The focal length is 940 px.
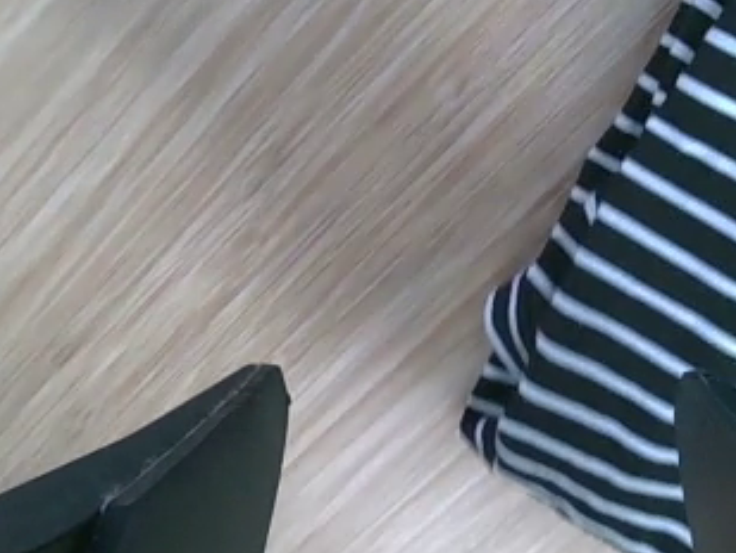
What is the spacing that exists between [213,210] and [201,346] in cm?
3.4

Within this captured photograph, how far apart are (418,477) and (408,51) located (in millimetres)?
104

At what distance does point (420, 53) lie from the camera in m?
0.209

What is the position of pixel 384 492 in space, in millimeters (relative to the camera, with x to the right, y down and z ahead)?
(5, 55, 237)

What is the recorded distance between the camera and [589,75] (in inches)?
7.96

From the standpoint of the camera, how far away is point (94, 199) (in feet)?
0.767

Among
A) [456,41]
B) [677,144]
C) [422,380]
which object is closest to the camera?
[677,144]

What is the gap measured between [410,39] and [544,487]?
105mm

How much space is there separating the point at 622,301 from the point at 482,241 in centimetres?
4.0

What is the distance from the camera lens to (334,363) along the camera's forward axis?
0.759ft

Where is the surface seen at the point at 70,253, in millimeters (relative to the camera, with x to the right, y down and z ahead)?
(-72, -5, 238)

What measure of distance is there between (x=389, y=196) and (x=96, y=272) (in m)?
0.076

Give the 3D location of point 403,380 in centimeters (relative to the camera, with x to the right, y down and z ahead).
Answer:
(0.9, 2.5, 22.9)

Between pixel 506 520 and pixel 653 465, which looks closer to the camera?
pixel 653 465

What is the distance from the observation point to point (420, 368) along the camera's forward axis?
0.227 meters

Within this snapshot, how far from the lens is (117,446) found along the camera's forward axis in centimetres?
11.2

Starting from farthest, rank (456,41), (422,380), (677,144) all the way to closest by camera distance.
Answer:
(422,380) → (456,41) → (677,144)

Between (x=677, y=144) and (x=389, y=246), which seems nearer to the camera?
(x=677, y=144)

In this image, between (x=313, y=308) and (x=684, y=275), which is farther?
(x=313, y=308)

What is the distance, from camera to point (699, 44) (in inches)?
7.31

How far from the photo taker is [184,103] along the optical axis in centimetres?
22.3

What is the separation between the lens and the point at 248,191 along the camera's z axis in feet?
0.739

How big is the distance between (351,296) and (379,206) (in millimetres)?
23
